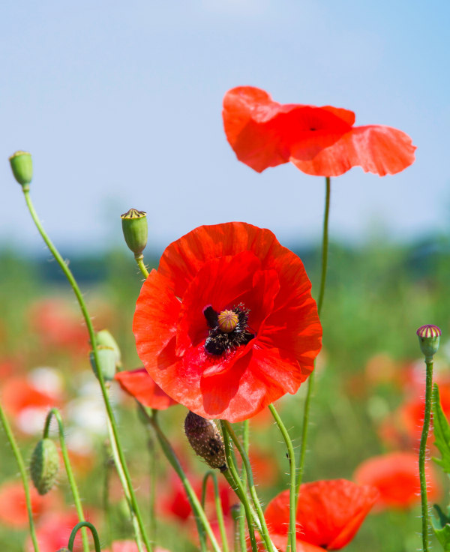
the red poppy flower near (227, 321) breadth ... 6.1 centimeters
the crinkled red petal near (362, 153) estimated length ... 4.2 centimeters
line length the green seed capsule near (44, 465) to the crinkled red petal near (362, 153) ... 16.1 centimeters
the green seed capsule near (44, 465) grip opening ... 1.1 centimeters
